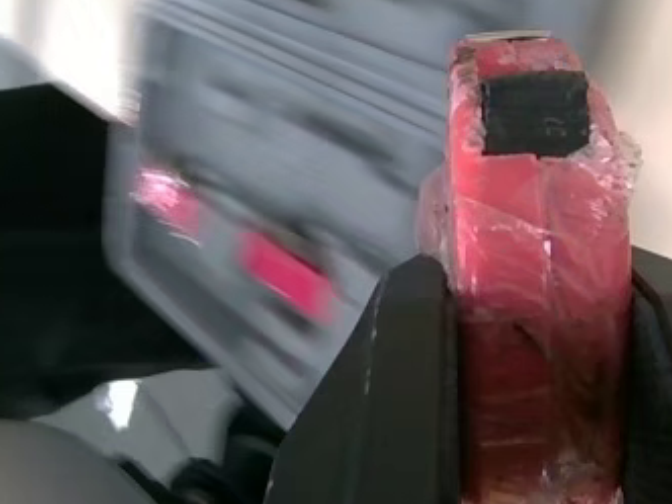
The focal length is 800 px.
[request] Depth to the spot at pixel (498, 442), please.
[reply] ~77 millimetres
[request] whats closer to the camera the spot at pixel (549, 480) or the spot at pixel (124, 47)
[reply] the spot at pixel (549, 480)
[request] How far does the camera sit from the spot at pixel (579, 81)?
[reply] ~77 millimetres
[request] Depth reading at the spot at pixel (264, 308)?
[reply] ~284 millimetres
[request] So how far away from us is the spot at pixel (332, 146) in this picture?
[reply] ~239 millimetres
